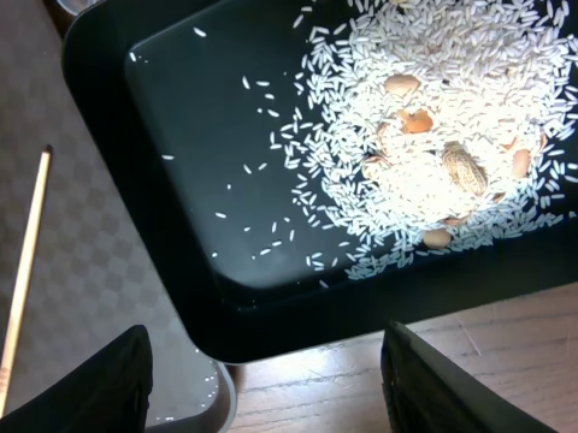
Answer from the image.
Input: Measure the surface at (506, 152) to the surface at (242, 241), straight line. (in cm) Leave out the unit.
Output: 14.5
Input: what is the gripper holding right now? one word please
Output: nothing
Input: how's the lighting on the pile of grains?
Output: very bright, a bit overexposed
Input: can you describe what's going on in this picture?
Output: a dark tray with rounded corners holds a pile of white rice-like grains with some peanuts and shell bits mixed in. it sits by a grey patterned surface with a thin wooden stick on it, and there's wood grain showing below. two black gripper fingers poke in at the bottom edge.
